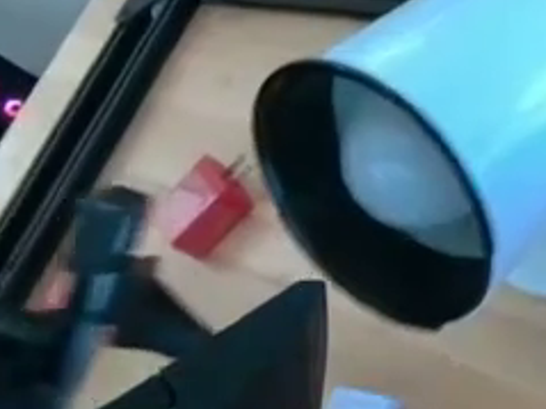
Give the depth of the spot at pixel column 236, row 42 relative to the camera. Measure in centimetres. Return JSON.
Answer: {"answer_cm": 61.9}
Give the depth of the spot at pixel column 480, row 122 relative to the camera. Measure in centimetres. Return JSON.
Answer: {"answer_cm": 21.5}
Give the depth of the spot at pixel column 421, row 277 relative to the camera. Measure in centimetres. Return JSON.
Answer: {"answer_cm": 28.7}
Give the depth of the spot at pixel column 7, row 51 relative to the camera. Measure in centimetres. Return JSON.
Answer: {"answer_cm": 319.1}
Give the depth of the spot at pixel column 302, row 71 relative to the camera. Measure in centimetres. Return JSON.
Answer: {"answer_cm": 25.9}
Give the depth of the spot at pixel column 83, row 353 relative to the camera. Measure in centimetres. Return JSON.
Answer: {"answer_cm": 33.1}
